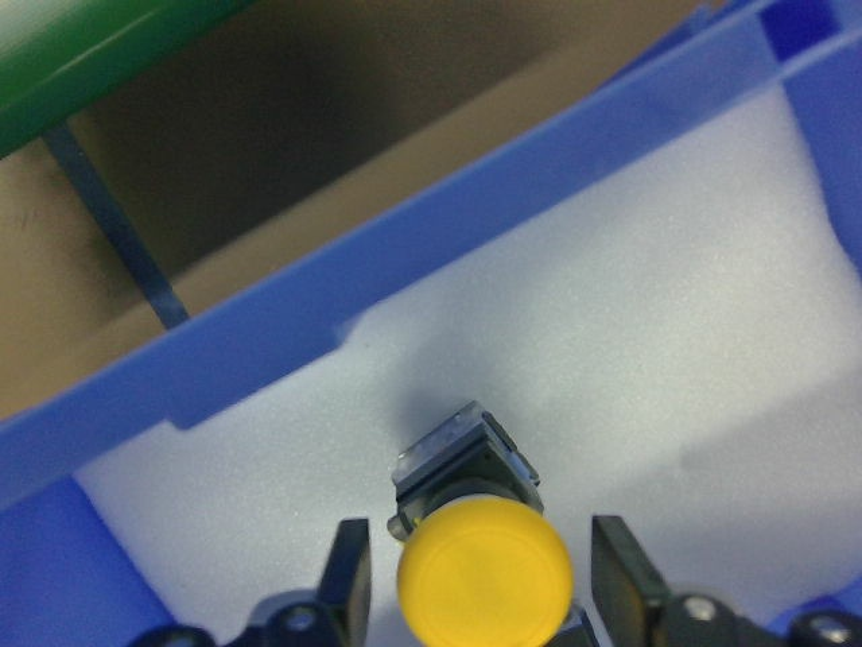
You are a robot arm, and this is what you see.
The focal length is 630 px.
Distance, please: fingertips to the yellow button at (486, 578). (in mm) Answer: 36 mm
